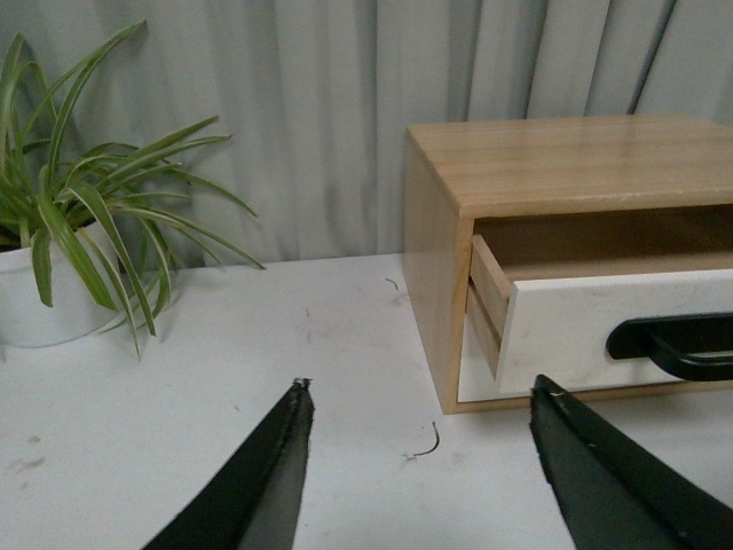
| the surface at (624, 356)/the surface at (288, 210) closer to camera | The surface at (624, 356). |
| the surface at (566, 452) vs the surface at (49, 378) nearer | The surface at (566, 452). |
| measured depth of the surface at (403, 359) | 50 cm. |
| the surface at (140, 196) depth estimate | 57 cm. |
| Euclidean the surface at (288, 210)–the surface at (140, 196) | 19 cm. |
